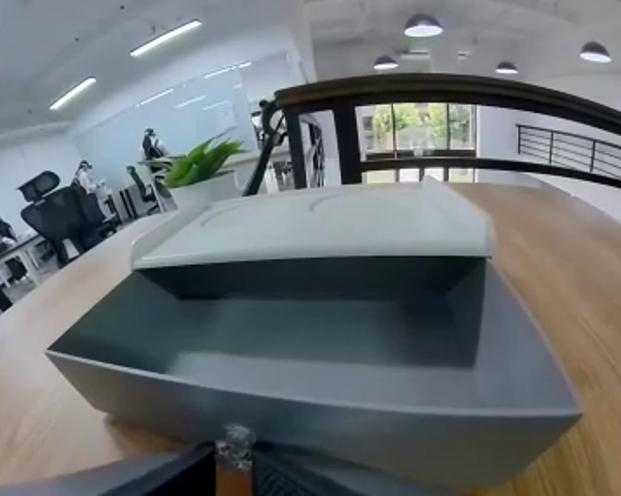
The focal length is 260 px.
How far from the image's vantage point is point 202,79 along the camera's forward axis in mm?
4202

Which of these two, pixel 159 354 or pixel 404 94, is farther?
pixel 404 94

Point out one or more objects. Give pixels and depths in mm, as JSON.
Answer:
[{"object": "drawer", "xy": [313, 361], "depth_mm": 155}]

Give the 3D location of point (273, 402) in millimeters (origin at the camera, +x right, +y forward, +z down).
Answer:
(-12, 91, 60)

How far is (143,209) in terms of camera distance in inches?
190.58

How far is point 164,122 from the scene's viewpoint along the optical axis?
4371 millimetres

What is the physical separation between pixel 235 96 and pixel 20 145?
434.3 cm

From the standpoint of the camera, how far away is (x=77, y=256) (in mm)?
1609

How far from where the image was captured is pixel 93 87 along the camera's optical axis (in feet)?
12.80

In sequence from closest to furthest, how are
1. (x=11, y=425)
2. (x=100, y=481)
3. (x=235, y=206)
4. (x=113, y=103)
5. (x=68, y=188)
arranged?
(x=100, y=481) → (x=11, y=425) → (x=235, y=206) → (x=68, y=188) → (x=113, y=103)

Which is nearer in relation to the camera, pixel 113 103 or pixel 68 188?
pixel 68 188

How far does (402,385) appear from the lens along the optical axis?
144 millimetres

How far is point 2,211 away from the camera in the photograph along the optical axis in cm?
278.7

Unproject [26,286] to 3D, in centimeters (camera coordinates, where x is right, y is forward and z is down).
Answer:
(-441.5, 260.8, 33.0)

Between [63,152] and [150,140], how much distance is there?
271.8 centimetres

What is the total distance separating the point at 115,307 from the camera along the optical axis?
0.464ft

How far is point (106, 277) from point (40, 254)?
484.4 cm

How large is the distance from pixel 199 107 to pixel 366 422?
5.37 m
